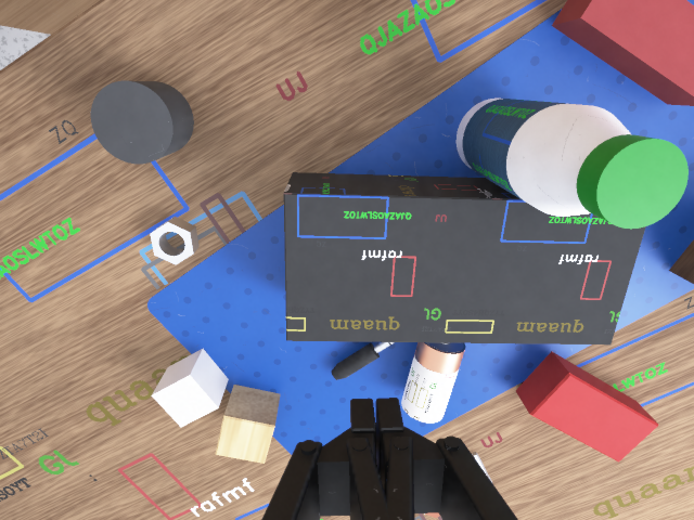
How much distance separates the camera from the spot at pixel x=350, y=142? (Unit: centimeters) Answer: about 28.0 cm
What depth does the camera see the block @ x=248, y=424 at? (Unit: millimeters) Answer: about 312 mm
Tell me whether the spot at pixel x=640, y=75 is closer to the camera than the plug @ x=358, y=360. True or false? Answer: true
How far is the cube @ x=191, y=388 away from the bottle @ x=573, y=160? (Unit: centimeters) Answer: about 26.9 cm
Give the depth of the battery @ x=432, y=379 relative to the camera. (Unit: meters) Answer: about 0.309 m
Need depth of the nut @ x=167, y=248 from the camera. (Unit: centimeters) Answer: about 29.5 cm
